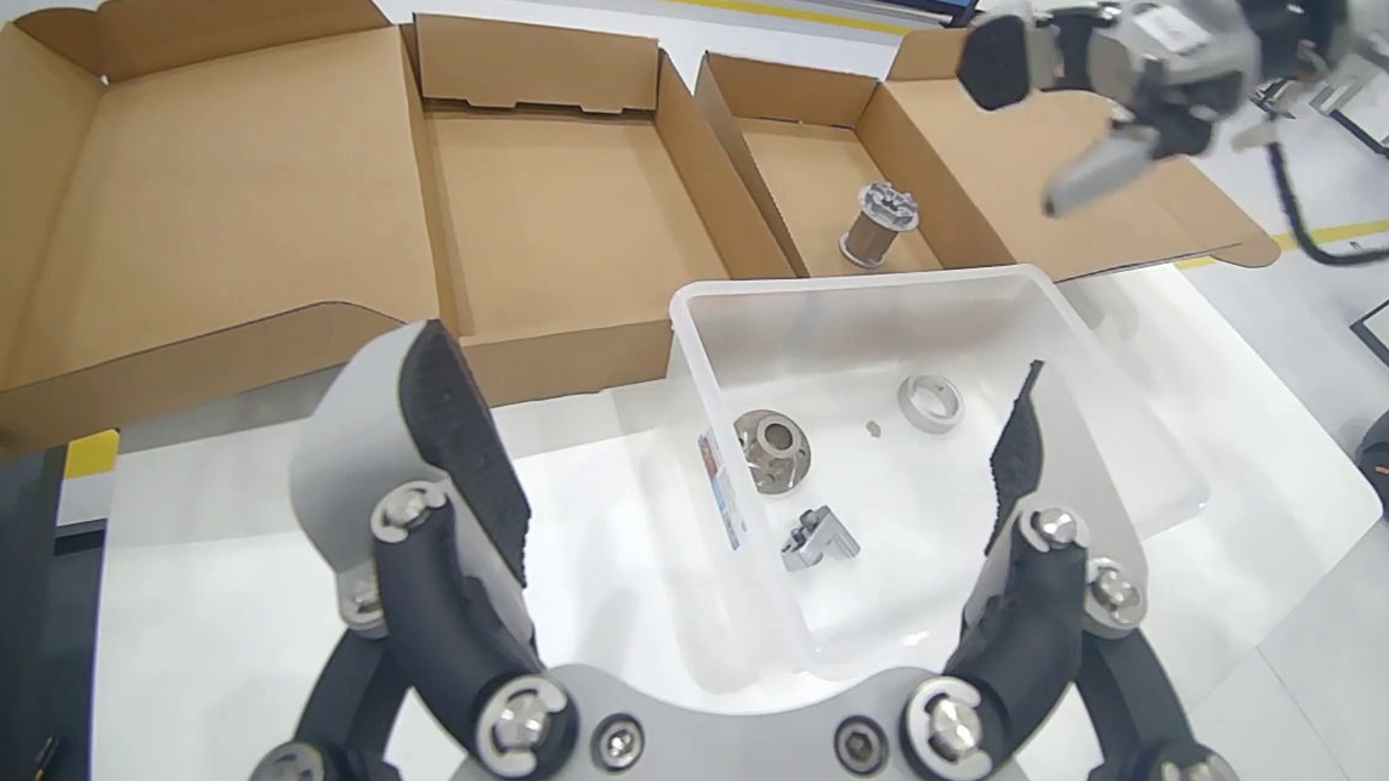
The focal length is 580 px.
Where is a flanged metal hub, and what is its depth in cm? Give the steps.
Location: (776, 450)
Edges: (762, 409), (791, 489)
Span in pixels = sqrt((791 - 762)^2 + (489 - 409)^2) = 85 px
True span ≈ 5.4 cm
Distance from the camera = focal length * true span / span in pixels = 580 * 5.4 / 85 = 36.8 cm
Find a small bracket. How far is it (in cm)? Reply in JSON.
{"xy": [820, 537], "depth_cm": 34.8}
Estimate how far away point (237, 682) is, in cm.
24.3
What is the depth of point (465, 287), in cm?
39.2
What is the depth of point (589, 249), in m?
0.45
